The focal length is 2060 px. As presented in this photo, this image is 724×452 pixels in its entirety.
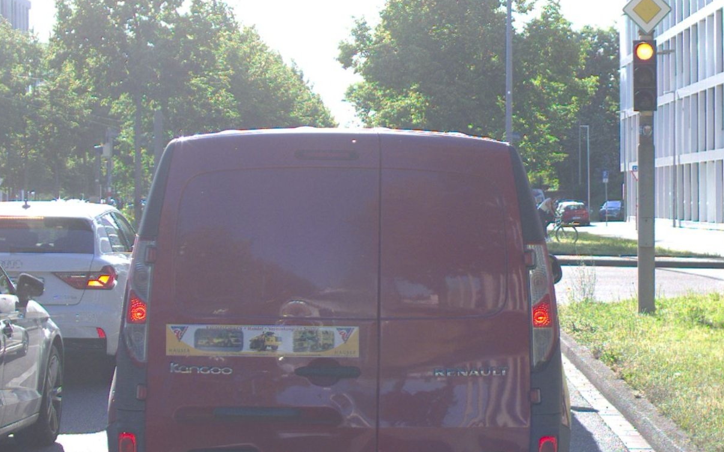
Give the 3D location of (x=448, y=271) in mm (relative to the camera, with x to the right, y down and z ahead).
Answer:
(315, 162, 7486)

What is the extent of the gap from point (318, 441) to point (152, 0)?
202 feet

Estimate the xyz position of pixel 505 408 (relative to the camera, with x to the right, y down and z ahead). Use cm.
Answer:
(52, 66, 751)

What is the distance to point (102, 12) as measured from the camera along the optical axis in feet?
222

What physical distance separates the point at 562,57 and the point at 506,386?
5938cm

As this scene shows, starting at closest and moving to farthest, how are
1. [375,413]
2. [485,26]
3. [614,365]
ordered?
[375,413], [614,365], [485,26]

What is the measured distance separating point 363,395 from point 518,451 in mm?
612

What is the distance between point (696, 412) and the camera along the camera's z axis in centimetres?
1315

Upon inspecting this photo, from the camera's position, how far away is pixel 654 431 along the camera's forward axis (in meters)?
13.4

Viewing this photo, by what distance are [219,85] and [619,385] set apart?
176 feet

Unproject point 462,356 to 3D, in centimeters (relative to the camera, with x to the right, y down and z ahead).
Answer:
(37, 47, 747)

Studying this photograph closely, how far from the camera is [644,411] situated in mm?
14190

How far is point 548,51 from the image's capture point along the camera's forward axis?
218 ft

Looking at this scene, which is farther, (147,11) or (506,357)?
(147,11)

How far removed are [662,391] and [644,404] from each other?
0.65 meters

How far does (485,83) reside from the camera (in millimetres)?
66224

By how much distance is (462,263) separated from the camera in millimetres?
7498

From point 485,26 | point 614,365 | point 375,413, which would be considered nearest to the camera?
point 375,413

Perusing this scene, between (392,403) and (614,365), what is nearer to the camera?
(392,403)

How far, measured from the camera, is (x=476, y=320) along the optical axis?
7482 mm

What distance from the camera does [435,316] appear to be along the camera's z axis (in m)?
7.48

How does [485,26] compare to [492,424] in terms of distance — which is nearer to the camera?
[492,424]

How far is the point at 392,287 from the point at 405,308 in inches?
4.2
